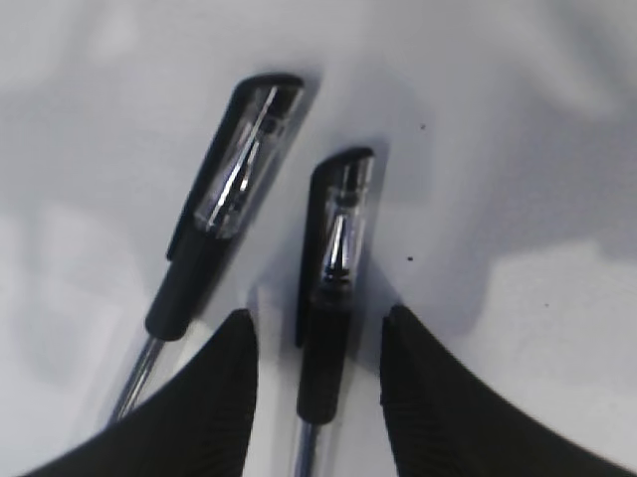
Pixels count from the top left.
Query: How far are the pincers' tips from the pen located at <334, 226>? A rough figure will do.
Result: 0.03 m
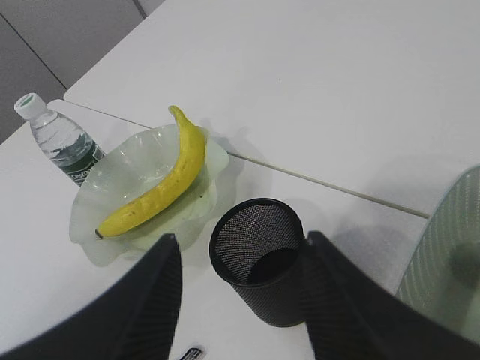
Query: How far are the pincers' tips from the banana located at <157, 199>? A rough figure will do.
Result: 0.38 m
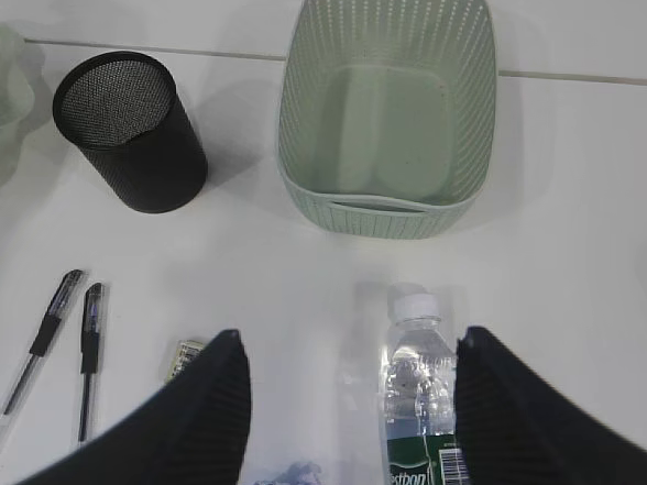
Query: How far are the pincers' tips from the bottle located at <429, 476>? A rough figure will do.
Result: 0.24 m
